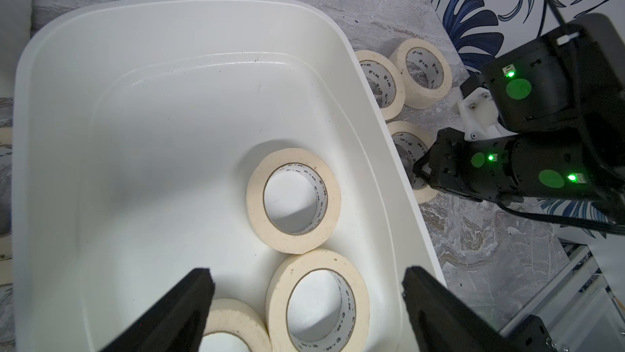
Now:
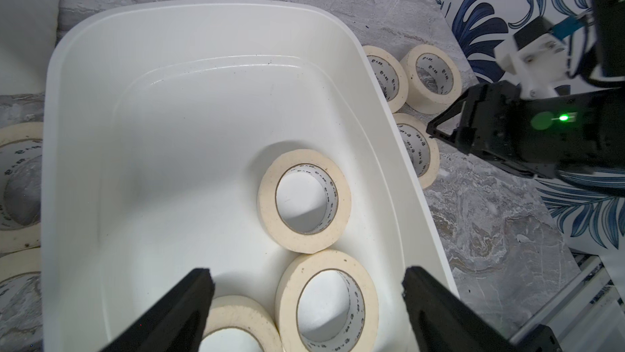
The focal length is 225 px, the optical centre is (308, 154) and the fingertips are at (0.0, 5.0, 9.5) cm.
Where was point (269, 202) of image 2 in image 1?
[257, 203]
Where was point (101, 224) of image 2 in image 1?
[80, 232]
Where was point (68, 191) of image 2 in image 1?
[41, 198]
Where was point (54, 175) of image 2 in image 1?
[25, 182]
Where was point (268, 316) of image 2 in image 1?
[258, 319]
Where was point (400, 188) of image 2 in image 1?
[390, 186]
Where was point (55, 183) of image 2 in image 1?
[25, 191]
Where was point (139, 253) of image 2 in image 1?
[122, 260]
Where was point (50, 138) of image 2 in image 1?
[20, 144]
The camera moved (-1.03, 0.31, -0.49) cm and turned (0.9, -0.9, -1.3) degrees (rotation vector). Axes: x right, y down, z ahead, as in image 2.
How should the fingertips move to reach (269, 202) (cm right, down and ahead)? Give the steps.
Same point in image 1: (257, 203)
Lens distortion: small
With the camera's turn undone = (257, 203) rotated by (-0.9, 0.9, 1.3) degrees = (259, 205)
Shift in x = 259 - 269 = -10 px
Pixels from centre = 259 - 308 = -49 px
Depth = (focal length * move right - pixels from centre * move ahead) / shift = (225 * (-1.03) - (-49) * (-0.49)) / (-10) = (-231.75 - 24.01) / (-10) = -255.76 / (-10) = 25.6 cm
Right of the camera ~ -4.4 cm
Down from the camera ~ 5.1 cm
Offset = (right, down, depth) - fingertips = (-4.4, 5.1, 25.6) - (0.0, 5.0, 9.5) = (-4.4, 0.1, 16.1) cm
Between the fingers? no
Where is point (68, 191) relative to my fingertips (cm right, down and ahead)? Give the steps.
Same point in image 1: (41, 198)
Lens distortion: small
With the camera's turn undone = (41, 198) rotated by (-0.9, 0.9, 1.3) degrees = (48, 195)
Shift in x = 48 - 68 = -20 px
Pixels from centre = 48 - 308 = -260 px
Depth = (focal length * move right - pixels from centre * move ahead) / shift = (225 * (-1.03) - (-260) * (-0.49)) / (-20) = (-231.75 - 127.4) / (-20) = -359.15 / (-20) = 18.0 cm
Right of the camera = (x - centre x) * depth / focal length = (68 - 308) * 18.0 / 225 = -19.2 cm
Down from the camera = (y - centre y) * depth / focal length = (191 - 154) * 18.0 / 225 = 3.0 cm
Offset = (right, down, depth) - fingertips = (-19.2, 3.0, 18.0) - (0.0, 5.0, 9.5) = (-19.2, -2.0, 8.5) cm
Between the fingers? no
